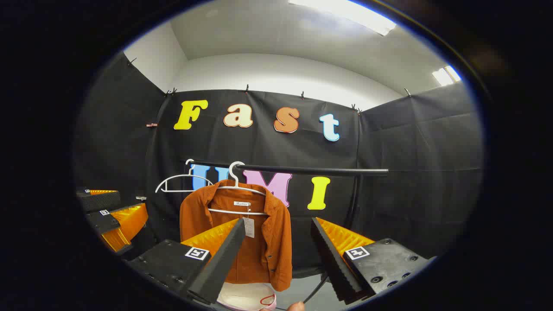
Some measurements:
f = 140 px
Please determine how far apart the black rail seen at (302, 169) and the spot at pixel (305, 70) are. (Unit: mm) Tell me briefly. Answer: About 1867 millimetres apart.
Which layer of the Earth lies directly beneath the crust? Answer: The mantle
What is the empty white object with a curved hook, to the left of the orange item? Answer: It is a clothes hanger.
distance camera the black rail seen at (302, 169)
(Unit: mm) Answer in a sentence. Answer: I'd say 321 millimetres.
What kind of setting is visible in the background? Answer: It is an indoor space enclosed by black fabric backdrops beneath a pale ceiling.
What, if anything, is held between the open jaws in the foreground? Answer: Nothing
